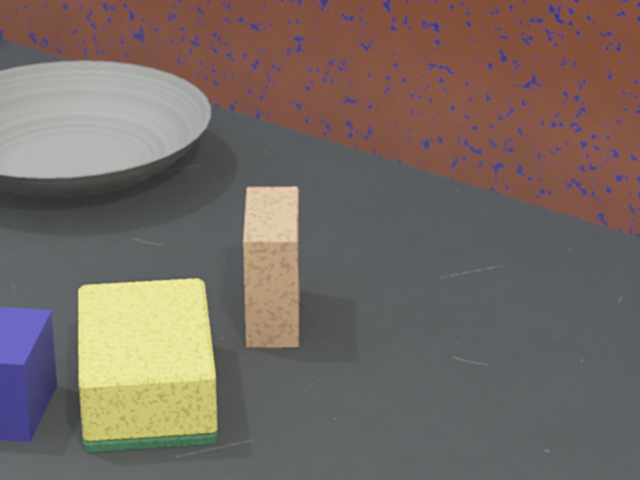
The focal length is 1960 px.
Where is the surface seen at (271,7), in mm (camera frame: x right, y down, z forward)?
(-37, -176, 1477)

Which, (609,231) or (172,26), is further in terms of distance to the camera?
(172,26)

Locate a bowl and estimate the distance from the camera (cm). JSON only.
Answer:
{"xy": [92, 126], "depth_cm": 131.9}

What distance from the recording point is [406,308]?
3.630 ft

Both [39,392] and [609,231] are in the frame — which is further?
[609,231]

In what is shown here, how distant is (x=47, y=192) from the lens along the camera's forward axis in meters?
1.194

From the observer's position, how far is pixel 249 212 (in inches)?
42.00

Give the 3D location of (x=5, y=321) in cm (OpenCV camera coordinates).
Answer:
(-16.1, 4.2, 100.4)

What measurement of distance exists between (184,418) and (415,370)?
0.140m

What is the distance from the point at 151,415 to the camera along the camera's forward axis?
97.1 centimetres

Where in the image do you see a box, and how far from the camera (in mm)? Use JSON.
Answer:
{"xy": [271, 267], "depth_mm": 1045}

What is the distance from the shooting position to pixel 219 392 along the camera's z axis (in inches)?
40.47

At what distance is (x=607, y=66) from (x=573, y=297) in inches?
9.82

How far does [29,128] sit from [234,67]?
255 millimetres

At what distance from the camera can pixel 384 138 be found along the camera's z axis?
1.457m

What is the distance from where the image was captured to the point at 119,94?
132.9 centimetres

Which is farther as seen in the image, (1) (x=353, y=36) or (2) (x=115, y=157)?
(1) (x=353, y=36)

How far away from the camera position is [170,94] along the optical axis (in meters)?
1.310

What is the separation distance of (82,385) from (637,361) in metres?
0.302
